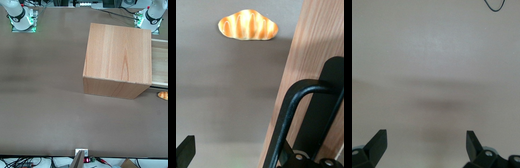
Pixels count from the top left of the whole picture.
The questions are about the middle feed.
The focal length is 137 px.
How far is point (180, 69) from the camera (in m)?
0.346
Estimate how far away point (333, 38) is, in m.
0.112
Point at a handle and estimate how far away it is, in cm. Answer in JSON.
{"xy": [289, 116], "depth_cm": 10.6}
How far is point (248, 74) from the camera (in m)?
0.369
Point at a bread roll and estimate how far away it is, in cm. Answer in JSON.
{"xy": [248, 24], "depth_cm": 28.9}
